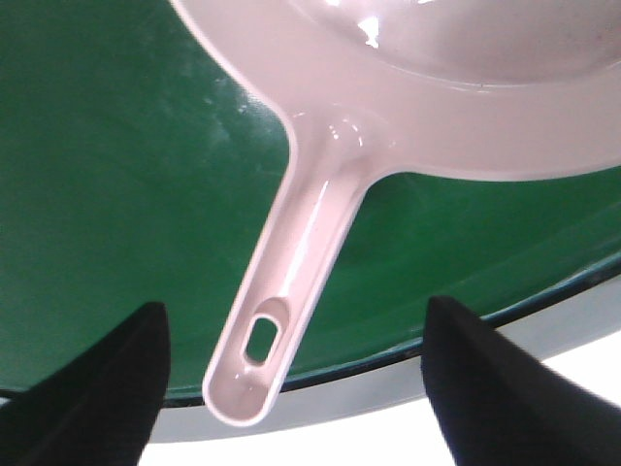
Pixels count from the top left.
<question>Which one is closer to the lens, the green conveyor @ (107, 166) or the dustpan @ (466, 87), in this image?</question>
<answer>The dustpan</answer>
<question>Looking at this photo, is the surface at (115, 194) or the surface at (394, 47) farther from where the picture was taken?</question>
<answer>The surface at (115, 194)</answer>
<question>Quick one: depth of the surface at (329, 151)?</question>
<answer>Around 16.7 centimeters</answer>
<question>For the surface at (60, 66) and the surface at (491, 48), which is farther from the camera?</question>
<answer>The surface at (60, 66)</answer>
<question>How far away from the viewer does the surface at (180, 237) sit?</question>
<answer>Around 29.7 centimeters</answer>
